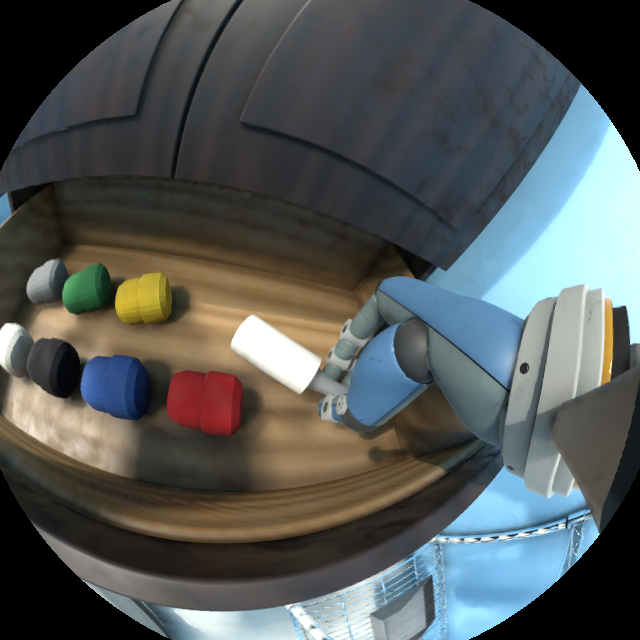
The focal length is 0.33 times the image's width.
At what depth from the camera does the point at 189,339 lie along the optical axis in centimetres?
25.7

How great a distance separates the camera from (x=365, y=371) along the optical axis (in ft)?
0.411

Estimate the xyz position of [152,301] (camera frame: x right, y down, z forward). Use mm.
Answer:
(-210, -23, 209)

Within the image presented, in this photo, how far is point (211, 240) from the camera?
1.066 ft

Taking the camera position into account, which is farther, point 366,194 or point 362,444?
point 362,444

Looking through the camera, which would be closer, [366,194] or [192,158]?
[192,158]

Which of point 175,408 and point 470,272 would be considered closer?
point 175,408

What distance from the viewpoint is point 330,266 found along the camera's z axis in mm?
422

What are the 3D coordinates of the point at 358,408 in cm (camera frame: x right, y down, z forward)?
(2.7, 6.1, 13.7)

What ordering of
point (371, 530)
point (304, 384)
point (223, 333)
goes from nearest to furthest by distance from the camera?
1. point (371, 530)
2. point (304, 384)
3. point (223, 333)

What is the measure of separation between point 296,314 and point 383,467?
11.46 inches

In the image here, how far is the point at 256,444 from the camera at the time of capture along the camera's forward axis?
0.712ft

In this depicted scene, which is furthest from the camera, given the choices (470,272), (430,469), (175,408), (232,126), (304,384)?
(470,272)

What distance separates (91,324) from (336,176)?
380 millimetres

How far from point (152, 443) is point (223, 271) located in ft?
1.002

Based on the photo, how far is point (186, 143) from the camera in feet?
0.375

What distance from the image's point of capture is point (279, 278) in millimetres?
413

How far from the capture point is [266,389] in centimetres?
26.8

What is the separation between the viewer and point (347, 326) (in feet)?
0.797

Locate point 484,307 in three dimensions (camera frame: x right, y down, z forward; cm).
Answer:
(7.6, -0.6, 7.8)

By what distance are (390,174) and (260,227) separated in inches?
9.17

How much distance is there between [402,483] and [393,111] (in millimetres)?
310

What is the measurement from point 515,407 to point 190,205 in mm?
409
